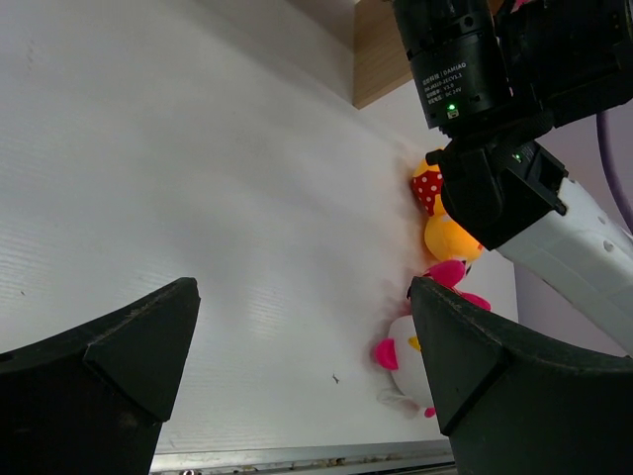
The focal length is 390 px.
**Question:** How far would my fingertips travel in a straight line to get to the toy at (399, 351) (m)? A rough figure will do. Number only.
**Answer:** 0.37

